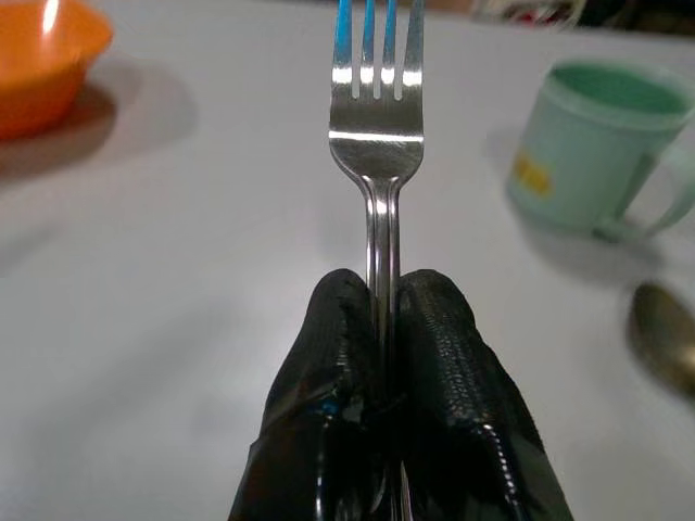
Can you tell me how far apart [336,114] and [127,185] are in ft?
0.73

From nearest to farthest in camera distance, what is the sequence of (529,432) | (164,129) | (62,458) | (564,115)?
1. (529,432)
2. (62,458)
3. (564,115)
4. (164,129)

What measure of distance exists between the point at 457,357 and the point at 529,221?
0.24 m

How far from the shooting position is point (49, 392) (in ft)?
0.61

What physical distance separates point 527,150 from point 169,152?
242mm

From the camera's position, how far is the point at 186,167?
30.6 centimetres

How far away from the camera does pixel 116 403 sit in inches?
7.27

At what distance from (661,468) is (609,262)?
4.62 inches

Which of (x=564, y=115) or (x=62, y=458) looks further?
(x=564, y=115)

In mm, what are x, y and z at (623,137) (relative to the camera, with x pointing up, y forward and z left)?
(61, 221, -139)

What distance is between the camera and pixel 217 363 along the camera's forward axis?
7.85 inches

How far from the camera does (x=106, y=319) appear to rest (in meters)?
0.21

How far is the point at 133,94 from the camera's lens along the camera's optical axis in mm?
376

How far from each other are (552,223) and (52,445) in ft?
0.90

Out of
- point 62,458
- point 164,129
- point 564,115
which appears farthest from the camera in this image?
point 164,129

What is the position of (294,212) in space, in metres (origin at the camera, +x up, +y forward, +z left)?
(0.028, 0.275, 0.033)

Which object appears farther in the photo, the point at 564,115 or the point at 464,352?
the point at 564,115

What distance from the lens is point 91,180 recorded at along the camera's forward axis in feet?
0.96

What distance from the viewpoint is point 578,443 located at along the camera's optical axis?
0.18 metres

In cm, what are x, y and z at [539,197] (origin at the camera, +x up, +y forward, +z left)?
(3.7, 26.7, -11.6)

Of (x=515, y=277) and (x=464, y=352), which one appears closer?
(x=464, y=352)

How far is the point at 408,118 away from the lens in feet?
0.38

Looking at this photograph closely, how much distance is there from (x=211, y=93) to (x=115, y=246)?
19.2cm
